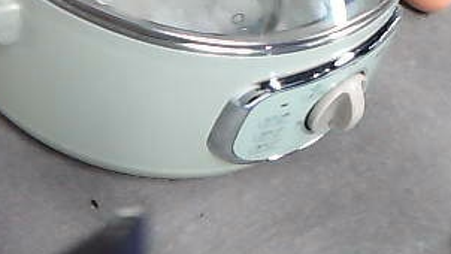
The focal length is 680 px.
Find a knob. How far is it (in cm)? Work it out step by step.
Location: (339, 111)
Edges: (313, 132), (363, 91)
Size in the image = √((363 - 313)² + (132 - 91)²) = 65 px
Real size ≈ 3.3 cm
Depth = focal length × real size / size in the image = 680 × 3.3 / 65 = 34.5 cm
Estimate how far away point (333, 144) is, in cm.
43.4
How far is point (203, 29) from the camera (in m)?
0.433
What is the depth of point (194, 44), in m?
0.270
